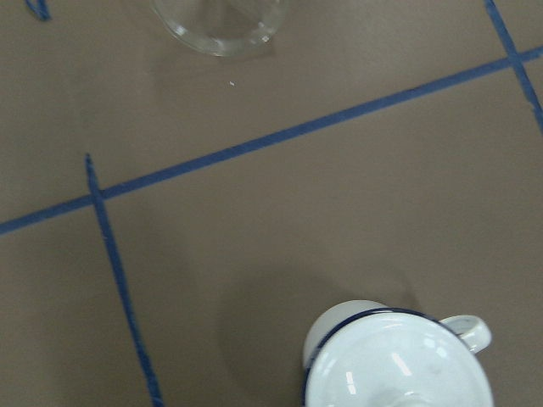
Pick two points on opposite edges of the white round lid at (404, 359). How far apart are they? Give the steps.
Real size ≈ 10.0 cm
Edges: (312, 359), (476, 359)
Size in the image = 476 − 312 = 164 px
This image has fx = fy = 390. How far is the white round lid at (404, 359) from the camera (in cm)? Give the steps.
Depth = focal length × real size ÷ size in the image = 390 × 10.0 ÷ 164 = 23.8 cm
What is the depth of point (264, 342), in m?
0.335
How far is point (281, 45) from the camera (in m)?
0.362
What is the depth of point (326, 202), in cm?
34.6
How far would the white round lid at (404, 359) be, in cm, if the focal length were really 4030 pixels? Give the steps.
Depth = focal length × real size ÷ size in the image = 4030 × 10.0 ÷ 164 = 245.7 cm
